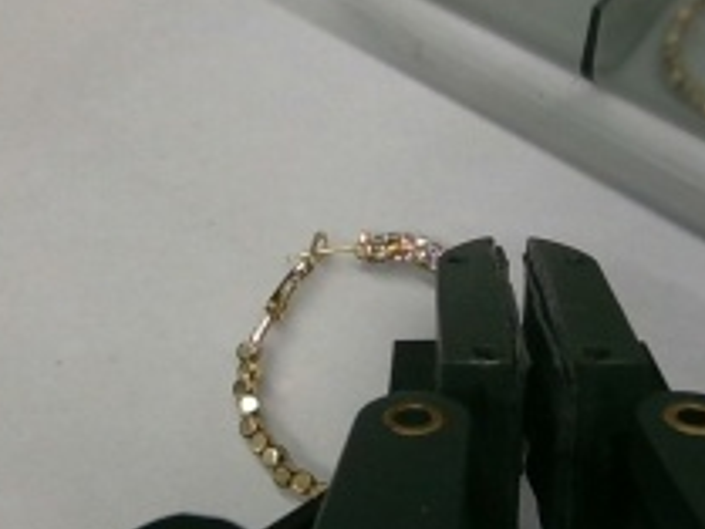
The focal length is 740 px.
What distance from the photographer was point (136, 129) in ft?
0.465

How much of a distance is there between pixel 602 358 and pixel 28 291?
9.7 cm

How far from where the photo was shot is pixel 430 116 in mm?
133

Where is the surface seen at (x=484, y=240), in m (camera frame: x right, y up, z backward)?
(0.021, 0.004, -0.116)

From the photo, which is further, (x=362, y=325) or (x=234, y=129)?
(x=234, y=129)

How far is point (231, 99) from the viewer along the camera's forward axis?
14.2 centimetres

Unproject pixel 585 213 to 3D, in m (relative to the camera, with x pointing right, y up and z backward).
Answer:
(0.039, 0.008, -0.119)

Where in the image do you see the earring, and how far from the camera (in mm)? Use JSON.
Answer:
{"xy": [291, 355], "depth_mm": 117}

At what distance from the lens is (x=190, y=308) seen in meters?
0.123

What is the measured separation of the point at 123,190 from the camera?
136 mm

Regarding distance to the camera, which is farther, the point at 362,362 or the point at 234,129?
the point at 234,129

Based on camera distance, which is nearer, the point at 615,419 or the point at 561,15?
the point at 615,419

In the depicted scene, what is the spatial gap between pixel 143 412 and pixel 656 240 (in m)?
0.085

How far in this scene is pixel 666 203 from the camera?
117 mm

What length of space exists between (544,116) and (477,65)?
0.68 inches

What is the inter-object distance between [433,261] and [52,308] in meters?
0.063

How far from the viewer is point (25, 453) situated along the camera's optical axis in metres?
0.116

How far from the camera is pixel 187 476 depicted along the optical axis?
0.111m
